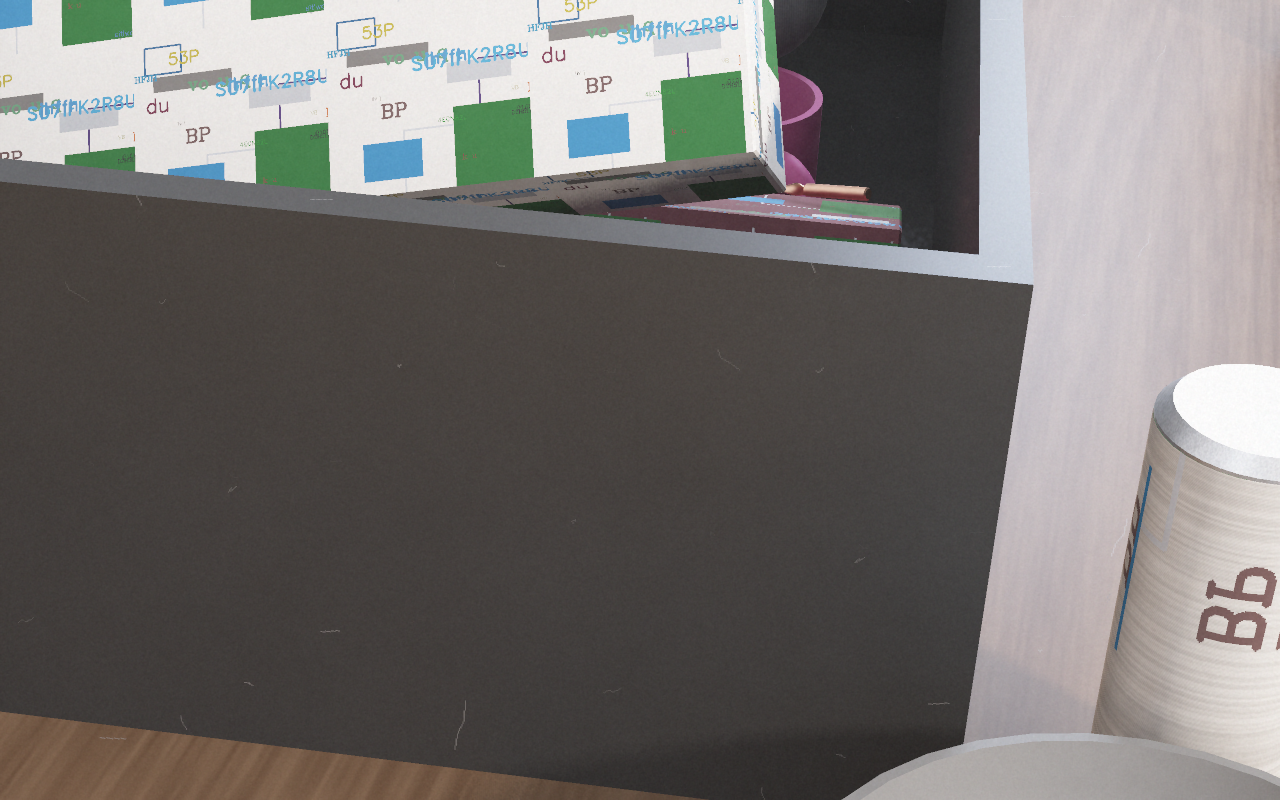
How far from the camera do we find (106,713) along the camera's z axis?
616 mm

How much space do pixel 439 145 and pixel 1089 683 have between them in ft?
0.838

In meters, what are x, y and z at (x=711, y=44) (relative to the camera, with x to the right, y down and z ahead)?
(0.021, -0.105, 0.637)

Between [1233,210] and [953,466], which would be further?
[1233,210]

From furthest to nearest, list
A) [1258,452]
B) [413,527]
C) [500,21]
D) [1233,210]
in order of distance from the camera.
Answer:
1. [1233,210]
2. [500,21]
3. [413,527]
4. [1258,452]

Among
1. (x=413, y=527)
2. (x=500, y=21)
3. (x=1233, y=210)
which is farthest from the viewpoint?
(x=1233, y=210)

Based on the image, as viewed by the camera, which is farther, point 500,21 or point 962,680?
point 500,21

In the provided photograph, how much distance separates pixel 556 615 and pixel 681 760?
0.057 m

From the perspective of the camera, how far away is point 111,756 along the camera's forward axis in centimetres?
60.6

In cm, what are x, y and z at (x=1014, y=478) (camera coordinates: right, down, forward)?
(13.0, 2.7, 75.0)

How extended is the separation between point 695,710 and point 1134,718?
116 millimetres

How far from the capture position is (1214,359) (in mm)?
828

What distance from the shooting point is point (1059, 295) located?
2.846 ft

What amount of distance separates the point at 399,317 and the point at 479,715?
0.125m

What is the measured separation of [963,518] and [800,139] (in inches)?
11.88

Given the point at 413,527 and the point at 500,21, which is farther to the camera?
the point at 500,21

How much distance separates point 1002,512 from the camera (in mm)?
731

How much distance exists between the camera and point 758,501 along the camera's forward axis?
21.59 inches

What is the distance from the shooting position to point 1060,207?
938 mm

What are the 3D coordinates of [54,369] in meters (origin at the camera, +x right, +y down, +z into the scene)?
(-0.151, -0.008, 0.558)

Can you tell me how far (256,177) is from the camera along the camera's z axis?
666 millimetres

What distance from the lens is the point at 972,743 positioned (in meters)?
0.537

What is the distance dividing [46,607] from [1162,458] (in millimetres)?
304
